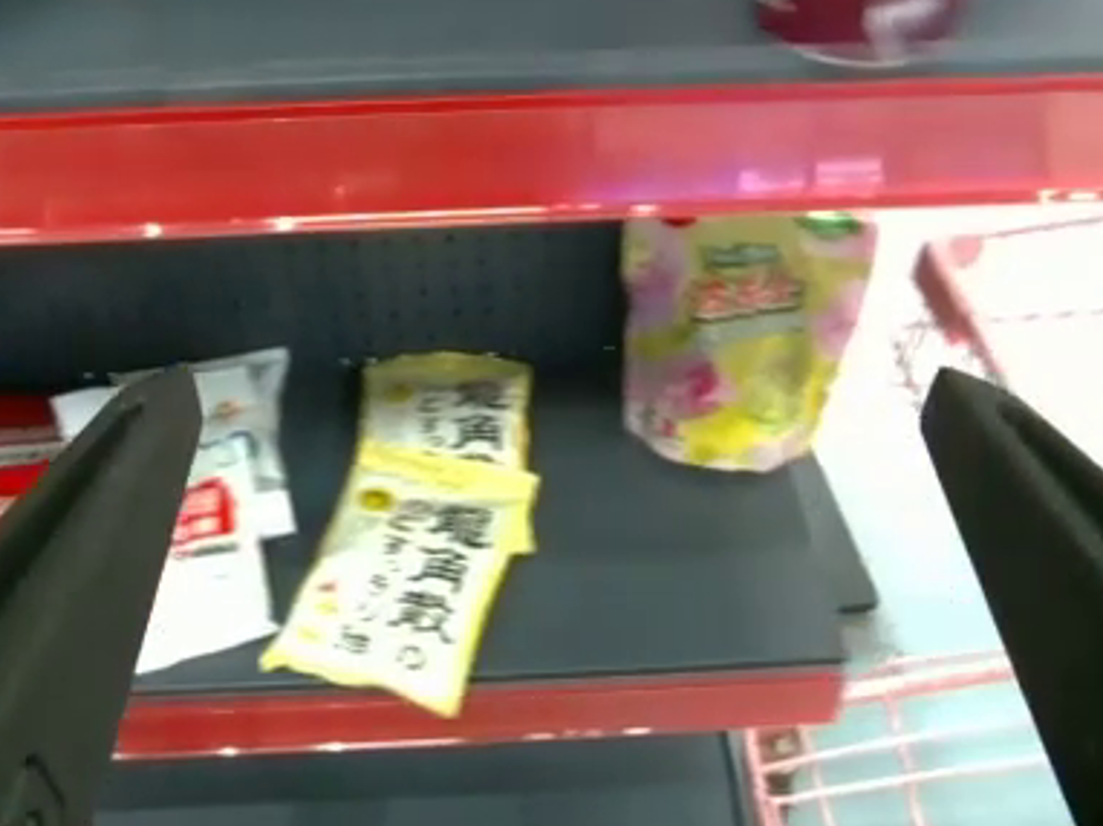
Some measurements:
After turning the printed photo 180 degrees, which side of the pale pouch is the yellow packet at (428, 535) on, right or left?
Right
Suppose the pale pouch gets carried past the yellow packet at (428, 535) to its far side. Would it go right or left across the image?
Left
